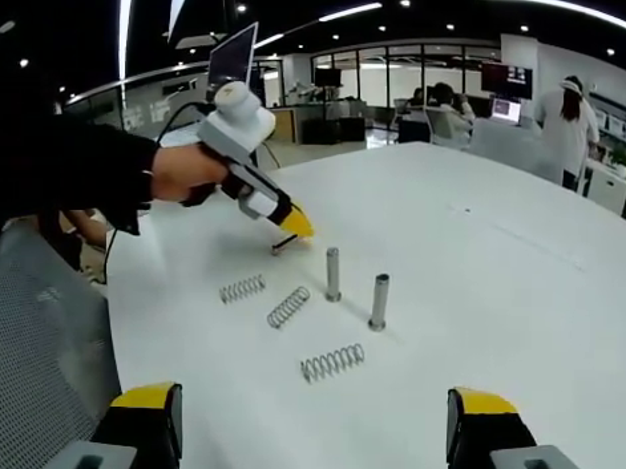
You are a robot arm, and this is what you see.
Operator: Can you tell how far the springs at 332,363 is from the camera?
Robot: 22.1 cm.
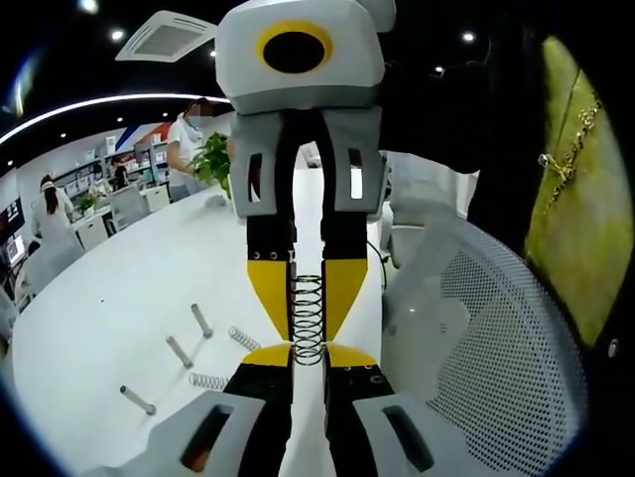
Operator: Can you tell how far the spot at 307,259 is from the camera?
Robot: 44.6 cm.
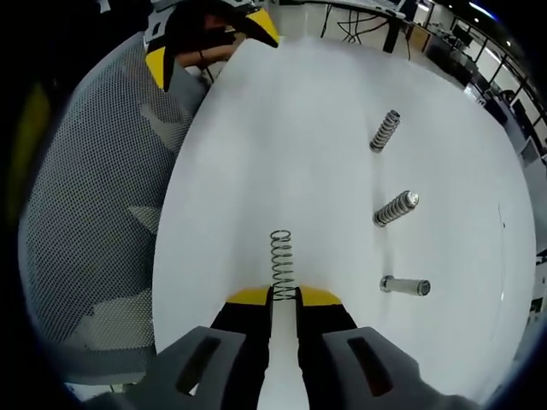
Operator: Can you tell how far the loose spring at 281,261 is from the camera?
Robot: 15.4 cm.
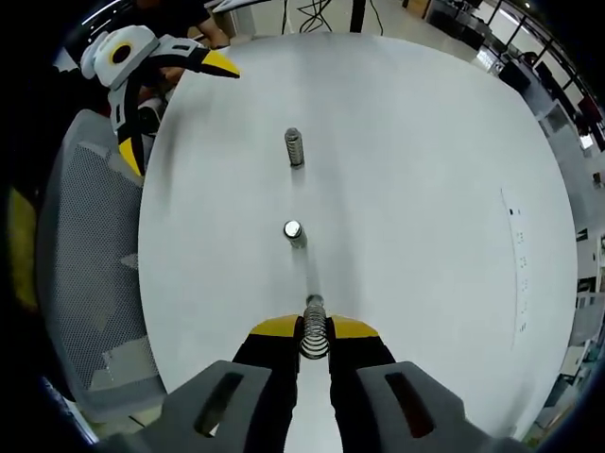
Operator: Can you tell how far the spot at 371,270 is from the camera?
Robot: 19.8 cm.
